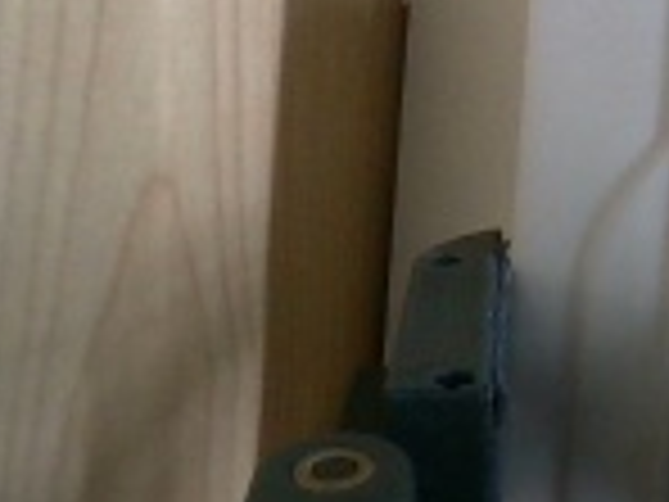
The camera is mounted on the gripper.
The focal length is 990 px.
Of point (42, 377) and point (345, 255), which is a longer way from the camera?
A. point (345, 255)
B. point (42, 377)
A

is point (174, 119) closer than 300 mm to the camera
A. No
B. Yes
B

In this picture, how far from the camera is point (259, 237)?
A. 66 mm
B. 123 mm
B

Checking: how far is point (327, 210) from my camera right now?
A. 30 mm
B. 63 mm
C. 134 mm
C

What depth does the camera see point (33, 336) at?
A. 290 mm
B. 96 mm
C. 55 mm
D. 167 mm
B

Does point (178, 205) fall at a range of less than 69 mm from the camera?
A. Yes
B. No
B

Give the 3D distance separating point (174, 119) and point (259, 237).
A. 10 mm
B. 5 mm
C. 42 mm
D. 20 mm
D

